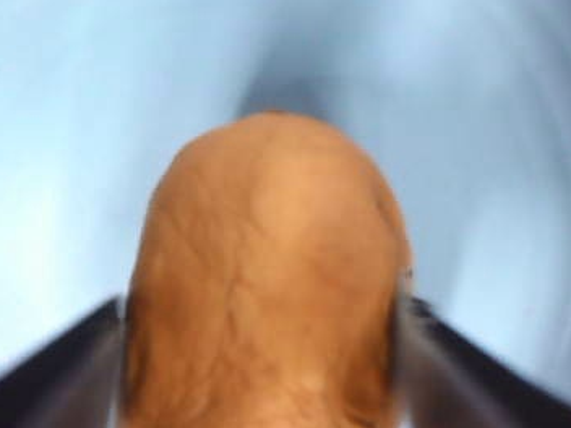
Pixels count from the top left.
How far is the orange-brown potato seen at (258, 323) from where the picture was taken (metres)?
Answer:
0.112 m from the camera.
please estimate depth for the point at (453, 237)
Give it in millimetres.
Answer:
About 168 mm from the camera.
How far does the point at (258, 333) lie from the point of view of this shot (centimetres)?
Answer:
It's roughly 11.2 cm from the lens.
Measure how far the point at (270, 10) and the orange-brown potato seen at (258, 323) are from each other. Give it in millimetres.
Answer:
Somewhere around 77 mm.
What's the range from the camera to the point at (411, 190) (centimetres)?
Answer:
That's 16.6 cm.
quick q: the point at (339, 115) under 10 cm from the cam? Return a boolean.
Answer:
false
